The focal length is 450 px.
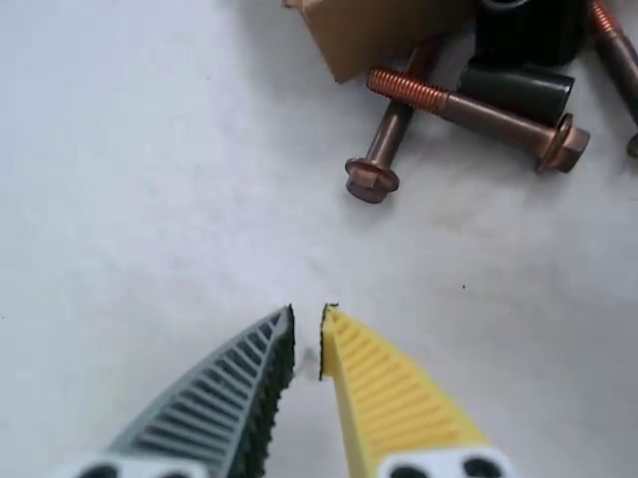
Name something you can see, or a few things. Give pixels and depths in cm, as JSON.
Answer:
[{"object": "sleeve", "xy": [517, 90], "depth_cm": 14.8}]

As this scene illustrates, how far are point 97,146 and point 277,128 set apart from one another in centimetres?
9.7

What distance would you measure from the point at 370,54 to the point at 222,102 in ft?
0.236

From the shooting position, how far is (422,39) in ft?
0.565

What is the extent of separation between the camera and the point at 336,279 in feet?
0.539

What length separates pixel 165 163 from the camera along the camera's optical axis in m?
0.205

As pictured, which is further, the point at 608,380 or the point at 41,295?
the point at 41,295

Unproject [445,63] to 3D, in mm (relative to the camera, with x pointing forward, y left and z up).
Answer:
(174, -49, 68)

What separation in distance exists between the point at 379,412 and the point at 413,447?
1.0 centimetres

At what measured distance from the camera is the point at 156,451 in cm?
7.8

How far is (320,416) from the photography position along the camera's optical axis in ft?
0.501

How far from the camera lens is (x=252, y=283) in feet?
0.572

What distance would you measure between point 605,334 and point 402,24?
0.121m

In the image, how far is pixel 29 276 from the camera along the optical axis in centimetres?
21.3

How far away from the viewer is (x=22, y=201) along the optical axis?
229 millimetres

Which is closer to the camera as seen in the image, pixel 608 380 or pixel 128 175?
pixel 608 380

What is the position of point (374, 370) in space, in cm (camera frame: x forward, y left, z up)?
(10.6, -1.3, -3.1)
